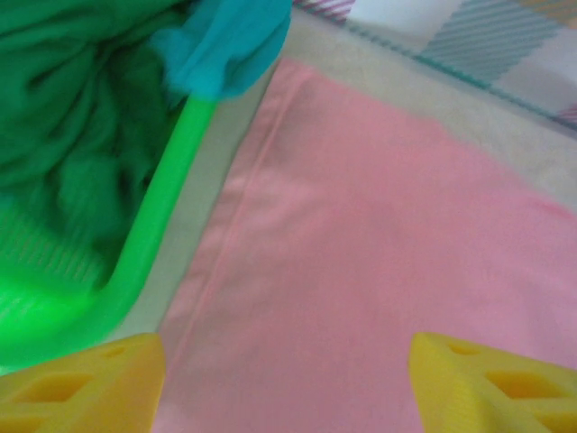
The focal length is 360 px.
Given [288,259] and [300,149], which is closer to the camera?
[288,259]

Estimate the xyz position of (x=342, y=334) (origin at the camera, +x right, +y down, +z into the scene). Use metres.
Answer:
(0.049, 0.096, 0.292)

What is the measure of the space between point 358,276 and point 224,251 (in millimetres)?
116

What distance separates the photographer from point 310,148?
0.32m

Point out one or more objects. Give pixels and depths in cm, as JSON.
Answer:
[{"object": "teal t-shirt", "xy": [225, 45], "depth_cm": 20.3}, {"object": "pink t-shirt", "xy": [379, 262], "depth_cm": 31.1}, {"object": "dark green t-shirt", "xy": [63, 116], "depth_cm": 22.1}]

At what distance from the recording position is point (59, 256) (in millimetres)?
258

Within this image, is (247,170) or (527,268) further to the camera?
(527,268)

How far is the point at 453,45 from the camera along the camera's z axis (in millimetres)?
354

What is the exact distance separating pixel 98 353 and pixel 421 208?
30.6 centimetres

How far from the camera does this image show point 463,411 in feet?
0.22

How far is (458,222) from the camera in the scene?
1.097 feet

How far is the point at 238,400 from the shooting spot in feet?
0.87

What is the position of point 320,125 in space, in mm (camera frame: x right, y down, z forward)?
(34, -85, 327)

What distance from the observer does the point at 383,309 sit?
303 mm

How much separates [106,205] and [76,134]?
53 millimetres

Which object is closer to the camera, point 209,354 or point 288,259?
point 209,354

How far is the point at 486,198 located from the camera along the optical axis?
1.136ft

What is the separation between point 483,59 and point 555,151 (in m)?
0.13
